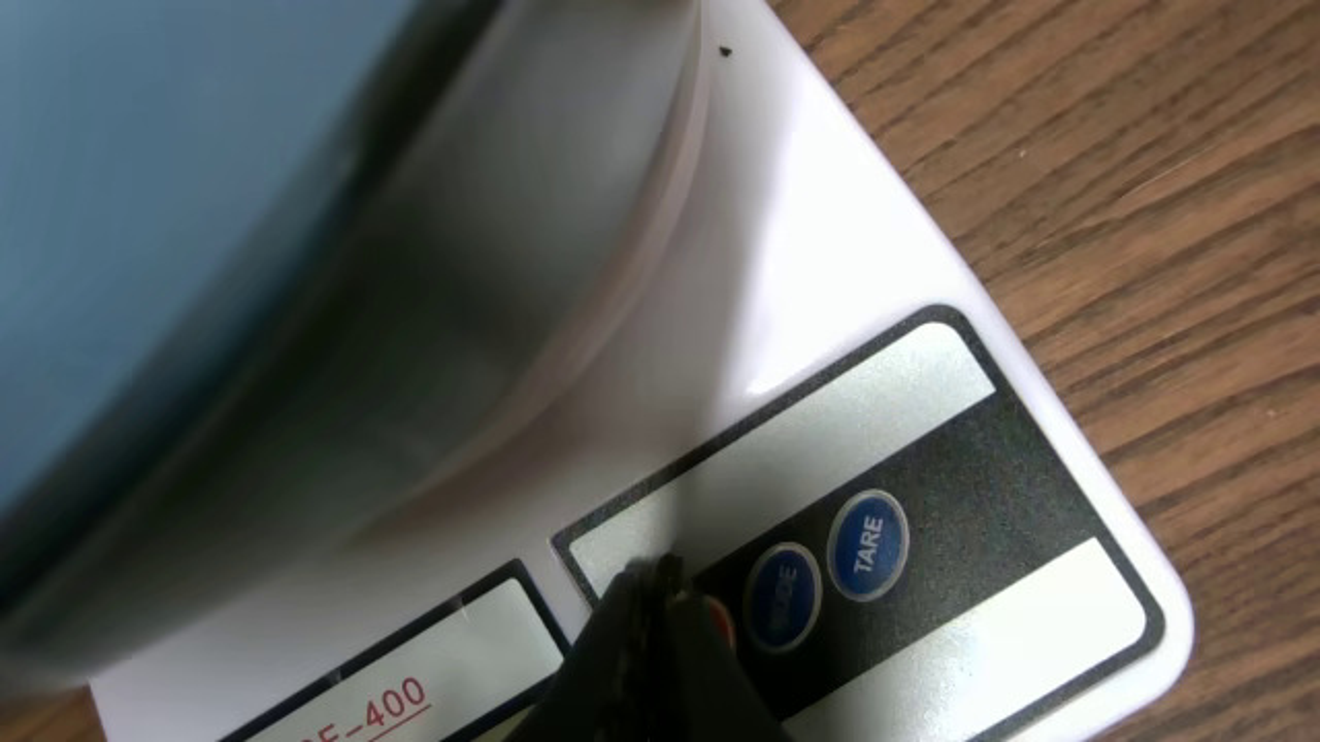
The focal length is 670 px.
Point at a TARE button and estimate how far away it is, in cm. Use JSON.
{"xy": [867, 541], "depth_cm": 9.5}
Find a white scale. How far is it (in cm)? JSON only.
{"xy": [826, 271], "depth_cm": 9.9}
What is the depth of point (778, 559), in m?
0.096
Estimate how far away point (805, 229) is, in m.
0.100
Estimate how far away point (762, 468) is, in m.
0.097
